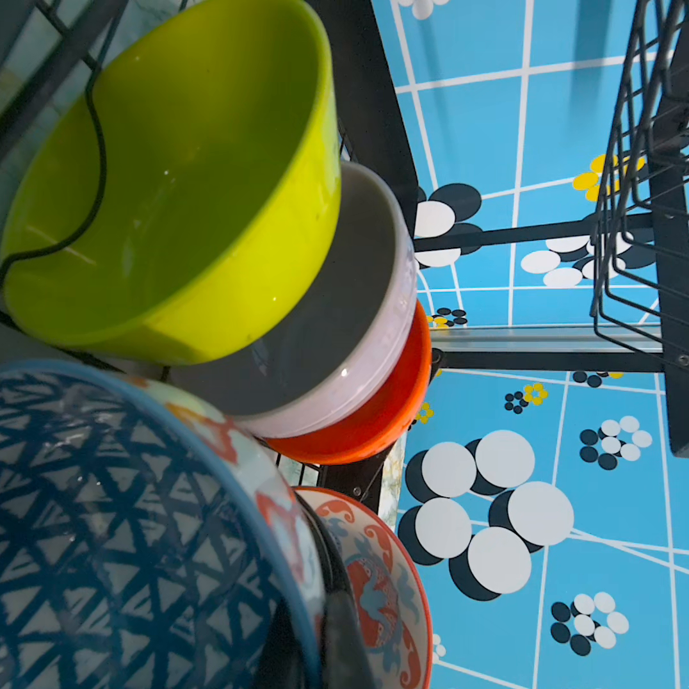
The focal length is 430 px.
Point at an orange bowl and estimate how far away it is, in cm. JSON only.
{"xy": [366, 433], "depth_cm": 21.3}
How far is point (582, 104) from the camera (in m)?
0.341
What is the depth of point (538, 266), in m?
0.506
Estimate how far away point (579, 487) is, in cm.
54.8
